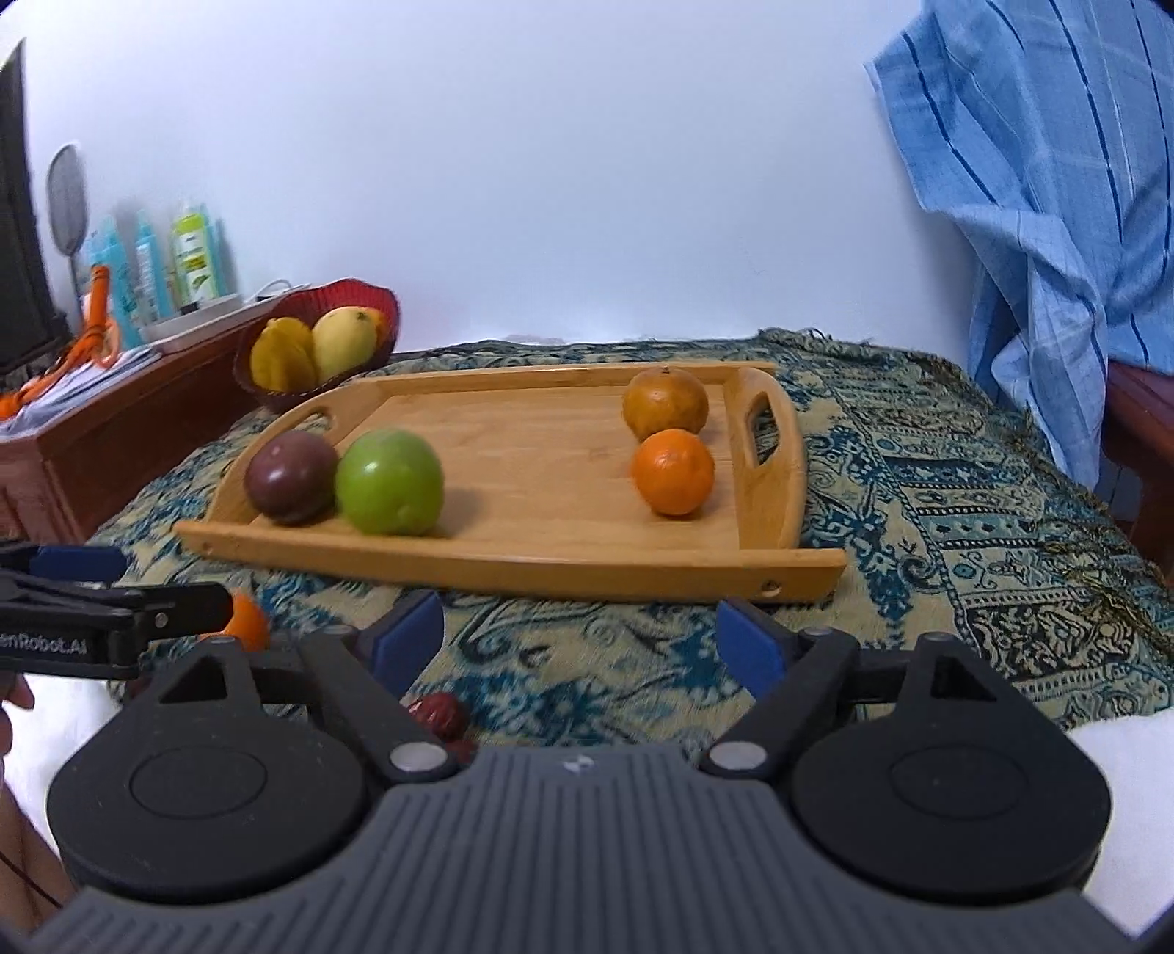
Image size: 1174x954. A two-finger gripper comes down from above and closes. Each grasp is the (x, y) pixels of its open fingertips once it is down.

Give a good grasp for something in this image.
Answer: [[600, 492], [745, 492]]

